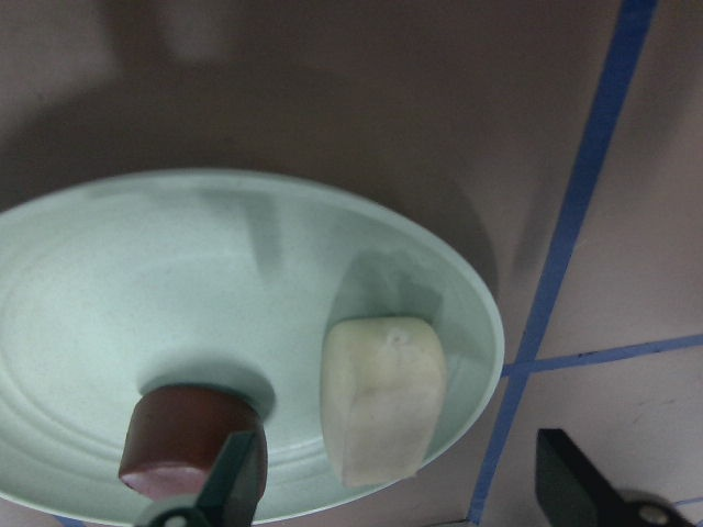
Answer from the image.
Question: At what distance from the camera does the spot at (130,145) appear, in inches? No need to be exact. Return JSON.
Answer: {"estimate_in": 5}

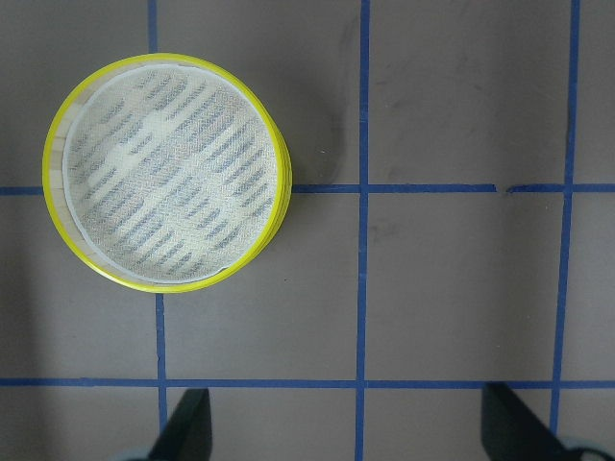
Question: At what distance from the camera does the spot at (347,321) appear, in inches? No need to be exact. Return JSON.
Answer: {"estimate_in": 21}

